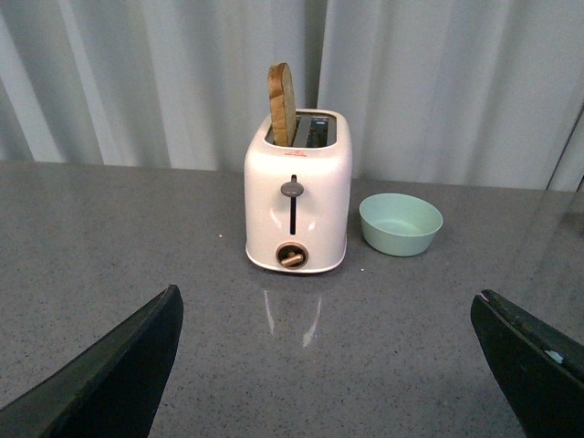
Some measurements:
**Measure the surface at column 568, row 186 to the green bowl seen at column 400, row 223, straight line. Use centimeters. Return JSON.**
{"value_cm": 39.4}

**Of the green bowl seen at column 400, row 223 and the white toaster seen at column 297, row 196, which has the smaller depth? Return JSON.**
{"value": "white toaster"}

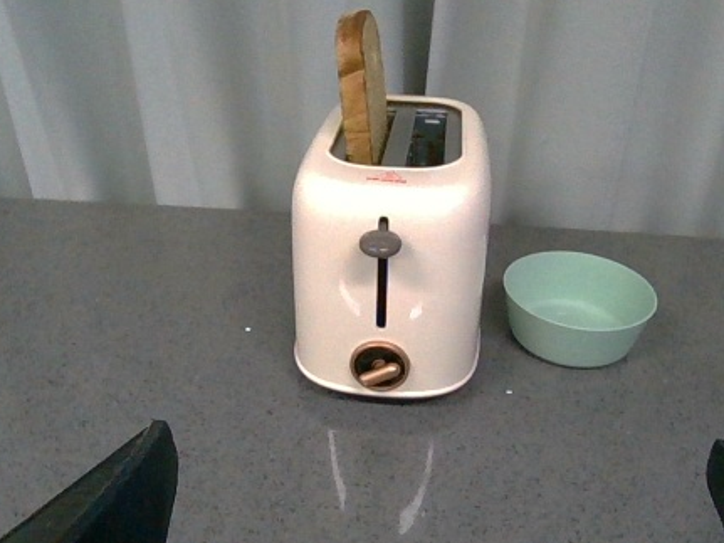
**Measure the toaster seen at column 388, row 258 to the surface at column 704, row 168, straight line. Use centimeters. Return JSON.**
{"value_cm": 45.0}

**Of the surface at column 627, row 360 and the toaster seen at column 388, row 258, which has the smaller depth? Return JSON.**
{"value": "toaster seen at column 388, row 258"}

